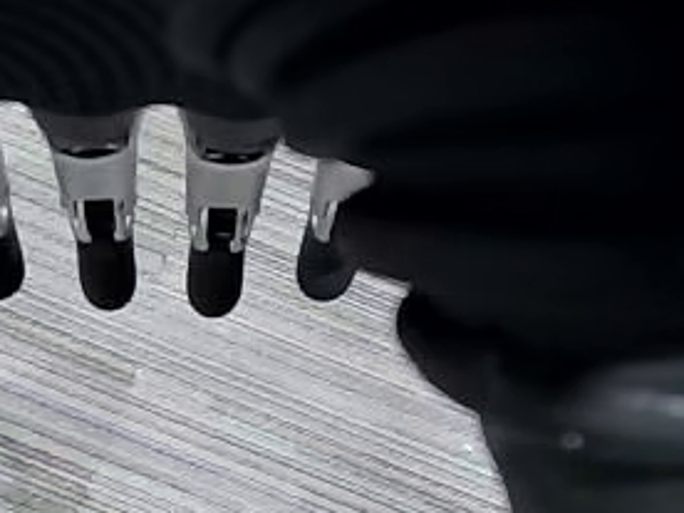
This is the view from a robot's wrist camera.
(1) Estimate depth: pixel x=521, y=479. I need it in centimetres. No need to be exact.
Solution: Depth: 7 cm.
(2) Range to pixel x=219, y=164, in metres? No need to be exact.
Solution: Maybe 0.13 m.
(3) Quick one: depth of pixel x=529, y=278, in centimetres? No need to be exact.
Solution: The depth is 6 cm.
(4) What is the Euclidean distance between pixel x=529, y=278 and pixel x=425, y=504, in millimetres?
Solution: 681 mm
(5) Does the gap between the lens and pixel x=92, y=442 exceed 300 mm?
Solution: Yes
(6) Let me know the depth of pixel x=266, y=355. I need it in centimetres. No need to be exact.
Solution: I'd say 72 cm.
